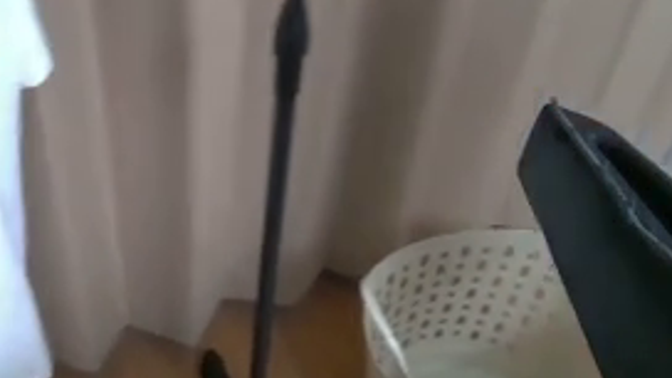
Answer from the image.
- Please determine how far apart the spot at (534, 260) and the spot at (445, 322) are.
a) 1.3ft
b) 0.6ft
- b
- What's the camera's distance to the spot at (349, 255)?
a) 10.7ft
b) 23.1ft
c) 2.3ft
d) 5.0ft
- d
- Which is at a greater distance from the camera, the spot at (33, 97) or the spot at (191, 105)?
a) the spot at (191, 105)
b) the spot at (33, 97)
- a
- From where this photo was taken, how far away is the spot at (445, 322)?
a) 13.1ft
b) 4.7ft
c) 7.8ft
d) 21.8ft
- b
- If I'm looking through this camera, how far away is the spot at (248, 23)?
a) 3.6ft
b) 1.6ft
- a
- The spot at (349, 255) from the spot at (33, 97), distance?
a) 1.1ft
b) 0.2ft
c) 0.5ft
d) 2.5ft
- d
